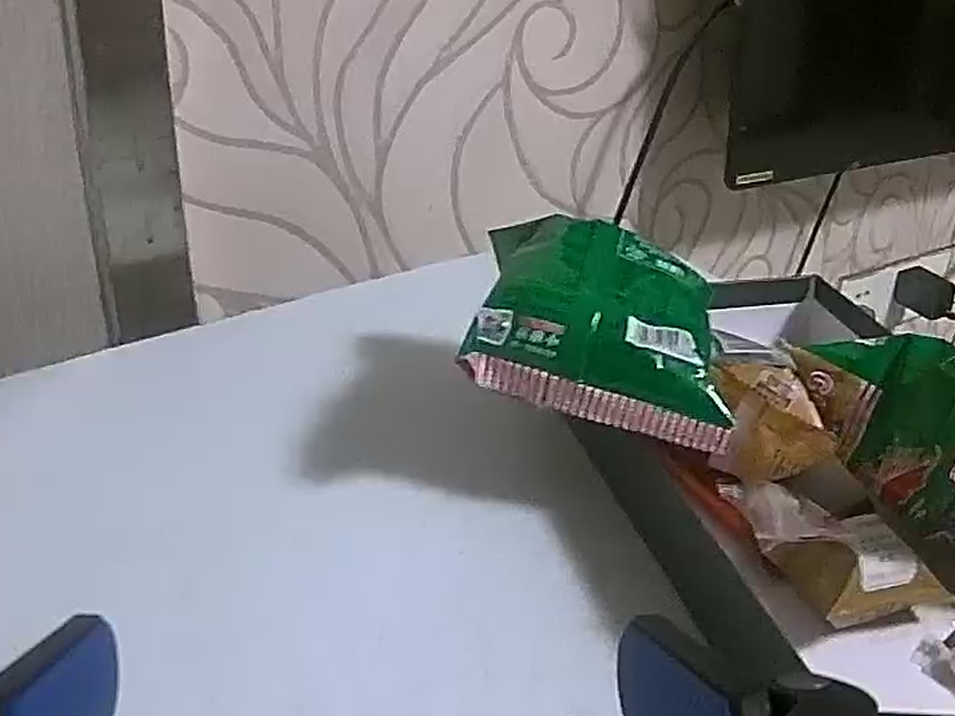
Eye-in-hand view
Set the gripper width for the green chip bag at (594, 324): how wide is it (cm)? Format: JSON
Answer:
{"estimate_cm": 9.0}
